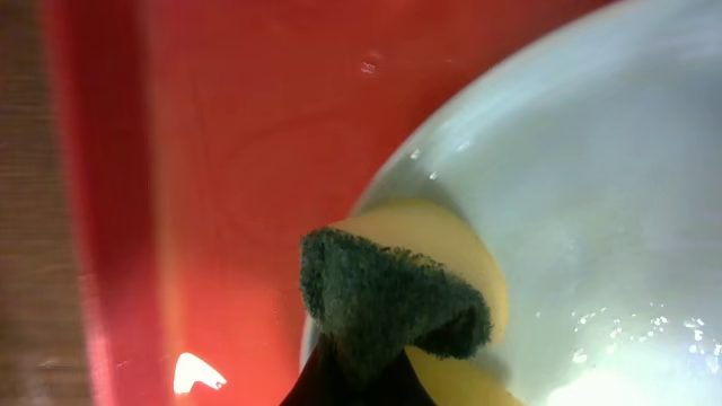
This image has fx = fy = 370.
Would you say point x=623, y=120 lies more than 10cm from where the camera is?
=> No.
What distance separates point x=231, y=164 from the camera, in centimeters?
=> 10.0cm.
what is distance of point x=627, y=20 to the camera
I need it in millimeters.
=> 77mm.
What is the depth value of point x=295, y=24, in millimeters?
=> 91mm.
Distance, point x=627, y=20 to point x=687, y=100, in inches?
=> 0.8in.
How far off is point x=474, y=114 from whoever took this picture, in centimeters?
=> 8.3cm.
